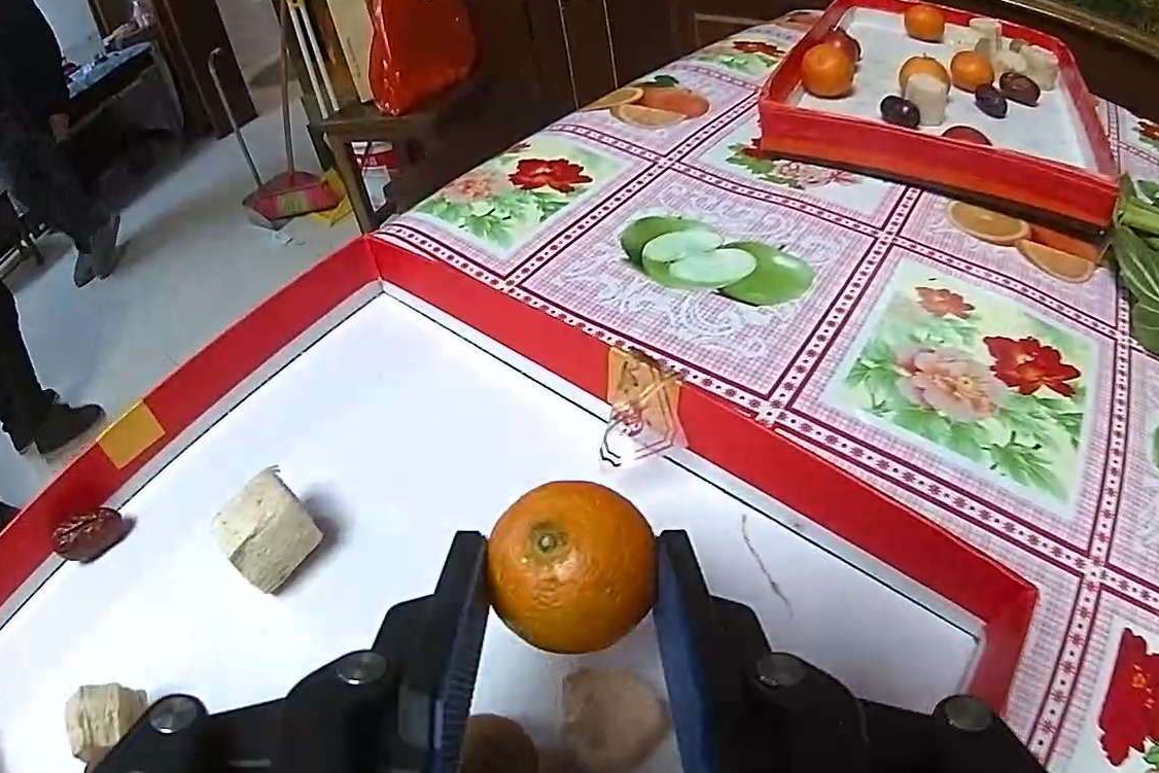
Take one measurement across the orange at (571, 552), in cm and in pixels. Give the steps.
Real size ≈ 3.2 cm
Edges: (571, 481), (571, 654)
Size in pixels = 654 − 481 = 173 px
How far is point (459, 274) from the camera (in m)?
0.219
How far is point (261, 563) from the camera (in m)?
0.157
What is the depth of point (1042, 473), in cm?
16.2
